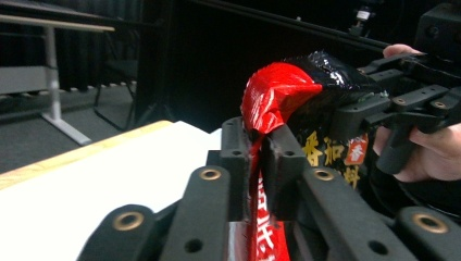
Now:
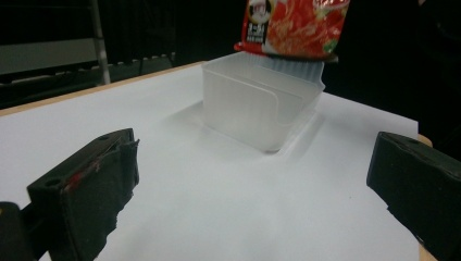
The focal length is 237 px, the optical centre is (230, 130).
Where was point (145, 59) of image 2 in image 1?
[102, 86]
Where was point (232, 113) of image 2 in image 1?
hidden
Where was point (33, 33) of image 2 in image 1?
out of view
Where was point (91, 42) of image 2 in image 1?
[42, 72]
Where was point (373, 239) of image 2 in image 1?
out of view
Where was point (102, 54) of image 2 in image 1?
[54, 84]
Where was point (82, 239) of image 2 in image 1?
on the gripper
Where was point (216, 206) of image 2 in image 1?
out of view
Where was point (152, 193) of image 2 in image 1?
out of view
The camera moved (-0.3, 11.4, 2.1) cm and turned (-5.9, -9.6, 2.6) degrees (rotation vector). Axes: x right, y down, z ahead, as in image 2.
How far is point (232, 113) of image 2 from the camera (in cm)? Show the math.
Same point in image 1: hidden, so can't triangulate
Depth ≈ 32.8 cm
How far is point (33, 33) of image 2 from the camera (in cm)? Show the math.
Same point in image 1: out of view, so can't triangulate
Depth ≈ 154.1 cm
